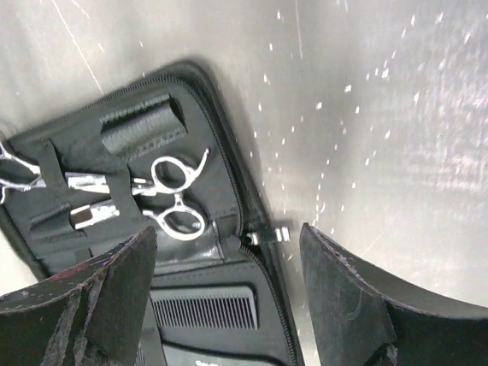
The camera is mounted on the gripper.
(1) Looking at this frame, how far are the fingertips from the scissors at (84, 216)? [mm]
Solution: 137 millimetres, roughly.
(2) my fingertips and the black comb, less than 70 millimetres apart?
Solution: no
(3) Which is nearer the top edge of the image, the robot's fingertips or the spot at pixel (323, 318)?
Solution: The robot's fingertips are nearer the top of the image than the spot at pixel (323, 318).
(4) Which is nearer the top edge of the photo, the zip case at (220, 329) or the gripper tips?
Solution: The gripper tips are nearer the top of the photo than the zip case at (220, 329).
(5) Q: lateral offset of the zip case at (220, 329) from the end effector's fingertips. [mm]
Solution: That's 7 millimetres to the left.
